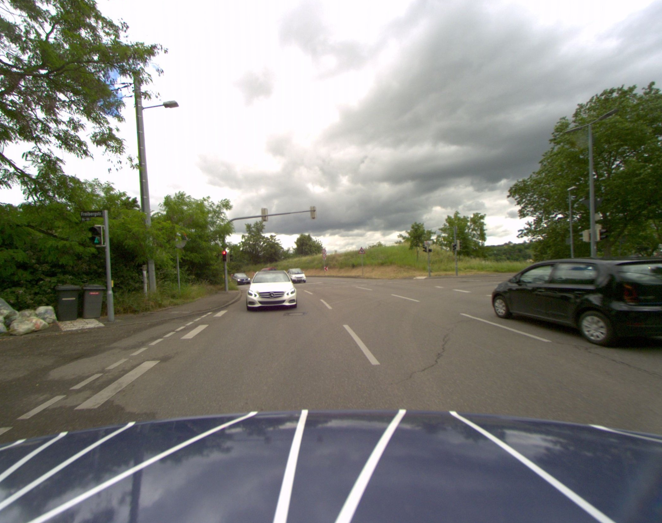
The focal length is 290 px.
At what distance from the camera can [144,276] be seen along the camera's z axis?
10.6 metres

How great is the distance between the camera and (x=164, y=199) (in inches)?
642

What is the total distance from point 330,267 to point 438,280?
2274cm

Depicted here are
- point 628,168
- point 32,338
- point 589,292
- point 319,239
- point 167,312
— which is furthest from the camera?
point 319,239

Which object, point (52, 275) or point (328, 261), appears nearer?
point (52, 275)

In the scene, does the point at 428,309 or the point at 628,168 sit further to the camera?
the point at 628,168

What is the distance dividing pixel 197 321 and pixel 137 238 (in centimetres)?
385

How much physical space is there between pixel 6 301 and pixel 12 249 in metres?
2.98

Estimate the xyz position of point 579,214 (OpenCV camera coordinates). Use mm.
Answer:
(29078, -5524, 37145)

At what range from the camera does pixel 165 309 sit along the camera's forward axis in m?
11.1

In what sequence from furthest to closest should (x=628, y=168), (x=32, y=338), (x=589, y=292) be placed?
(x=628, y=168)
(x=32, y=338)
(x=589, y=292)

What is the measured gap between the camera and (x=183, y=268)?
17054mm

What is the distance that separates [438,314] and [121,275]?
452 inches

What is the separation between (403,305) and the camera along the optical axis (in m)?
10.8

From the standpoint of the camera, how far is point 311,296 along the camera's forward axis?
597 inches

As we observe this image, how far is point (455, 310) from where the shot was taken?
9344 millimetres

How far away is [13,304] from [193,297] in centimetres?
665

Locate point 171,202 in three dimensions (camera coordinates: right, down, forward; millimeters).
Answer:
(-9593, -3502, 16498)

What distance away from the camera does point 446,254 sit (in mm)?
37294

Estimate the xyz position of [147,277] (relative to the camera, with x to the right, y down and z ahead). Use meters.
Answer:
(-7.84, 0.69, 11.54)

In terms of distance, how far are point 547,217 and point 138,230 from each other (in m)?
41.7

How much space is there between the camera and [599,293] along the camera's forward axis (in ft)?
16.9

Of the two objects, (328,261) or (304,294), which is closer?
(304,294)
